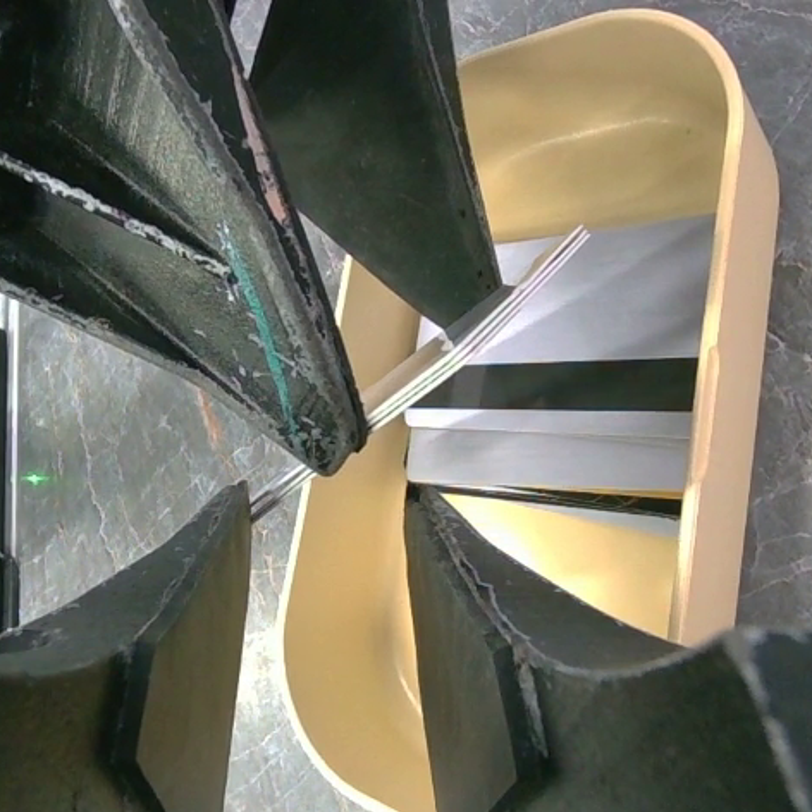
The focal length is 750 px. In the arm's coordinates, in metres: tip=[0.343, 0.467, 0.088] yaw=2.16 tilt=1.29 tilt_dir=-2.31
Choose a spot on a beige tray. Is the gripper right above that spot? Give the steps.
Beige tray: pixel (609, 116)
Spot straight below the gripper: (508, 542)
Error right in the image ≈ 0.047 m
Error up in the image ≈ 0.109 m
Image right, in the arm's axes = (cos(yaw), sin(yaw)) = (cos(2.16), sin(2.16)) = (-0.556, 0.831)
Image up, in the arm's axes = (-sin(yaw), cos(yaw)) = (-0.831, -0.556)
Move = error right × image right + error up × image up = 0.047 × (-0.556, 0.831) + 0.109 × (-0.831, -0.556) = (-0.117, -0.022) m
Goal = tip + move = (0.343, 0.467) + (-0.117, -0.022) = (0.226, 0.445) m
Distance to move = √((-0.117)² + (-0.022)²) = 0.119 m
Lined up (within 0.02 m)? 0.119 ≥ 0.02, so no
